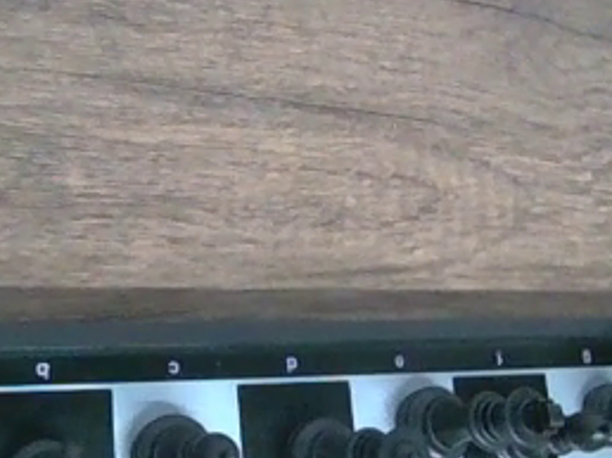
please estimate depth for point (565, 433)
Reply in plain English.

24.5 centimeters, roughly.

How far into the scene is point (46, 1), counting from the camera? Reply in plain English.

Approximately 24.4 centimeters.

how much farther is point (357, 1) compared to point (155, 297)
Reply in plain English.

Point (357, 1) sits 5.7 centimeters further back.

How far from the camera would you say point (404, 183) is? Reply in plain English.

Point (404, 183) sits about 28.8 centimeters away.

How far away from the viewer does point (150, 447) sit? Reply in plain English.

That's 20.6 centimeters.

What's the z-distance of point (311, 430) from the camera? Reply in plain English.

Somewhere near 22.7 centimeters.

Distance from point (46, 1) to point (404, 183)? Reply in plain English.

Roughly 11.8 centimeters in a straight line.

